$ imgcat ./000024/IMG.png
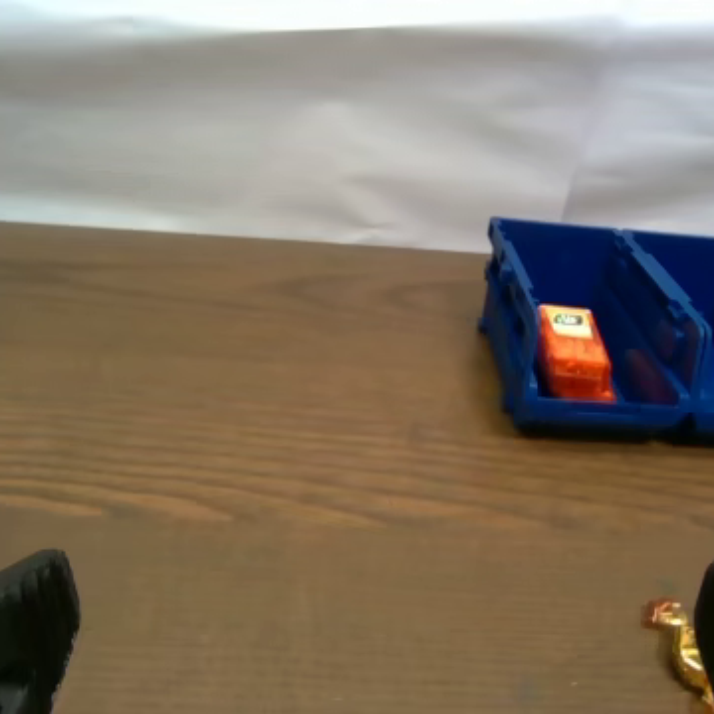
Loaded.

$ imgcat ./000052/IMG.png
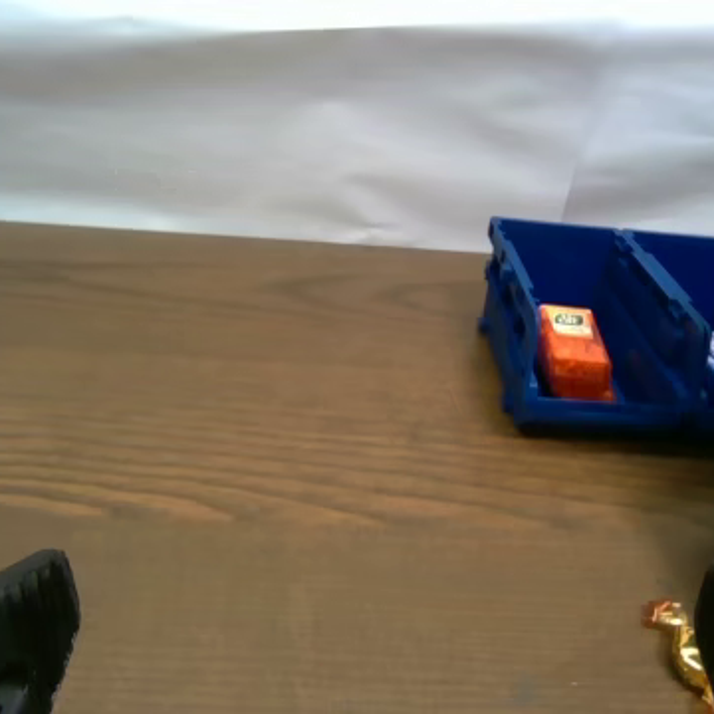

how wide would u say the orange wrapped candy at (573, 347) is 4.3 centimetres
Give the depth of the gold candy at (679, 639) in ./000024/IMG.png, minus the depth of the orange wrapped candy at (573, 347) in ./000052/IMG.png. -12.3 centimetres
